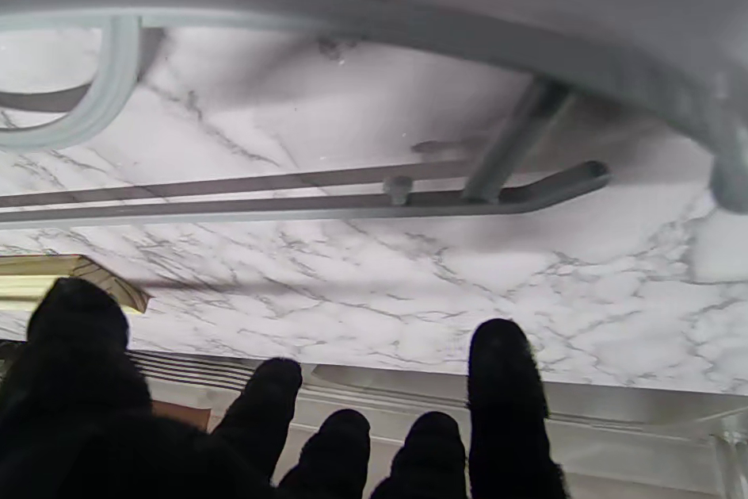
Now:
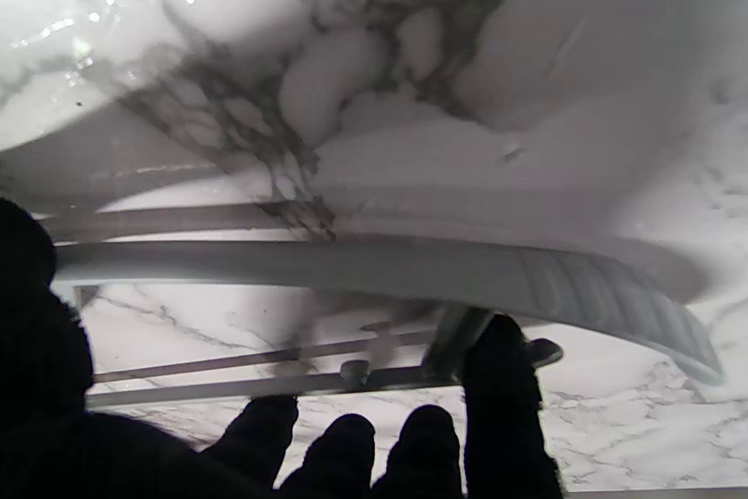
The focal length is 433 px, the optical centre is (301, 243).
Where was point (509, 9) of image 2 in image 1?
out of view
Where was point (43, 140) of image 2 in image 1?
out of view
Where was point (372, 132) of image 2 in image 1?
out of view
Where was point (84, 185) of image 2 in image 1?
out of view
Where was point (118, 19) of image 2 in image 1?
out of view
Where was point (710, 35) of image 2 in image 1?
out of view
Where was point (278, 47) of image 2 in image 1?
out of view
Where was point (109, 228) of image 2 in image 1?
out of view
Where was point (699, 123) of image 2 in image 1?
out of view
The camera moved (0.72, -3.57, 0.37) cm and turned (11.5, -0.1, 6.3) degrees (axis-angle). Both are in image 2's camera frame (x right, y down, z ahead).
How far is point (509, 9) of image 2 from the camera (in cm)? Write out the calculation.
Match in image 1: out of view, so can't triangulate
Depth by eye ≈ 6.5 cm
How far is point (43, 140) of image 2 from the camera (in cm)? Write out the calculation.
Match in image 1: out of view, so can't triangulate
Depth by eye ≈ 8.8 cm
